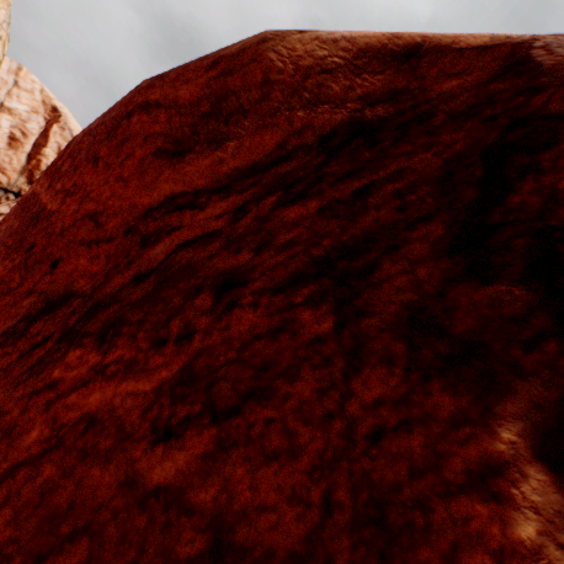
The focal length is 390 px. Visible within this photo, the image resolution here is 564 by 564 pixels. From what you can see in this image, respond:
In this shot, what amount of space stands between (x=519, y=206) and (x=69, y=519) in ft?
9.12

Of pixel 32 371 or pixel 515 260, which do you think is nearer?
pixel 515 260

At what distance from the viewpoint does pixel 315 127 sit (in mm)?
2786

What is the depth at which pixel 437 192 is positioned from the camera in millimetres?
2369

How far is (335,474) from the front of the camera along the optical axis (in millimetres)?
1601

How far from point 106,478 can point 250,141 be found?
2266 millimetres

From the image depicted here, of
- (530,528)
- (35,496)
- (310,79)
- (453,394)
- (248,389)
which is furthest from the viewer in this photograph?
(310,79)

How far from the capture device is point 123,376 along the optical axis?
7.16 feet

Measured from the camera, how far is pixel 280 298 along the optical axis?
2085 mm

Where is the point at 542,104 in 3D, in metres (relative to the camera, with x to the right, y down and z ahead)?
(1.51, -1.06, 2.47)

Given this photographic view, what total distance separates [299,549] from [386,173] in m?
2.04

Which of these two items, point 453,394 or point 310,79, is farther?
point 310,79

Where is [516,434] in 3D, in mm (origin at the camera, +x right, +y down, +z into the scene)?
(811, 529, 1513)

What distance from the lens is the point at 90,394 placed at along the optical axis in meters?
2.22

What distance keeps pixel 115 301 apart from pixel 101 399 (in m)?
0.66

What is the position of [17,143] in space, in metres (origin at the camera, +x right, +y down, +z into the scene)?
(-23.60, -12.39, 32.20)

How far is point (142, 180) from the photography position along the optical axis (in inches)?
109

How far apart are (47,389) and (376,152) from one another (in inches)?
103

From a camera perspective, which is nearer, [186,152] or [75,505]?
[75,505]

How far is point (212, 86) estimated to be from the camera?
9.11ft

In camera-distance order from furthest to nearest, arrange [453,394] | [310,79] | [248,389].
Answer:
[310,79]
[248,389]
[453,394]

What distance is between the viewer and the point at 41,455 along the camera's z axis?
212cm

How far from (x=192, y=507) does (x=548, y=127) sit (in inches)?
106
